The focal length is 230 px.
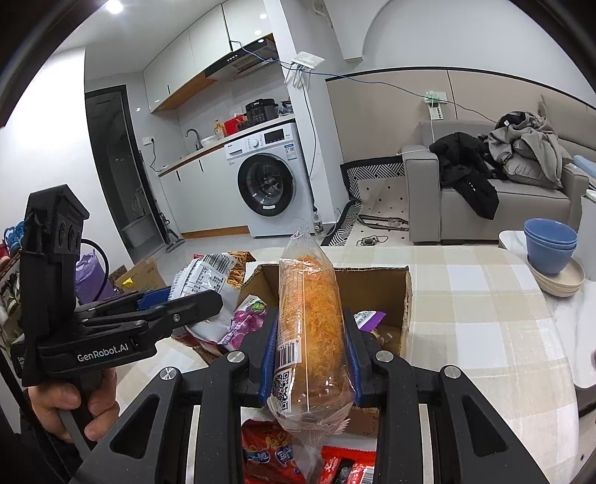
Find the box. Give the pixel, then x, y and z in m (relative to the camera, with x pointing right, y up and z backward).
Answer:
[372,283], at (0.080, -0.027, -0.276)

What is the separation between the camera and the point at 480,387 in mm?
186

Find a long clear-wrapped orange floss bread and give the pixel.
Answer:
(309,324)

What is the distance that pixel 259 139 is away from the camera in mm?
1638

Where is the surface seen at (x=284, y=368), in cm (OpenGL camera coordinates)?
(-1.0, -4.6, -9.0)

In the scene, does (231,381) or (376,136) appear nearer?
(231,381)

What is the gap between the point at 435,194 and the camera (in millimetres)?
1103

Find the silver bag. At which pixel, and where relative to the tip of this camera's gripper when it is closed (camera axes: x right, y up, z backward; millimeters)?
(205, 275), offset (-75, 26, -24)

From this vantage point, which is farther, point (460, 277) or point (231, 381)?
point (460, 277)

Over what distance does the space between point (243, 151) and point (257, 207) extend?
1.697ft

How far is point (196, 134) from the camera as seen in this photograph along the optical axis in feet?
7.70

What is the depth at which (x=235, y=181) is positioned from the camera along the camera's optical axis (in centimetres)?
200.1

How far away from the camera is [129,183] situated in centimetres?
254.7

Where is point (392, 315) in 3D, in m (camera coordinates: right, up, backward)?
(0.111, -0.072, -0.284)

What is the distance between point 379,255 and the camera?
1.606ft

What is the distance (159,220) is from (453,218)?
10.379ft

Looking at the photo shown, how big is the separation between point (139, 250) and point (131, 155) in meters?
1.46

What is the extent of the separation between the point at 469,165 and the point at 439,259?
1056 mm

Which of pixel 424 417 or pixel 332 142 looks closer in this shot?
pixel 424 417

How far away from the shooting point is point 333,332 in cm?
10.1
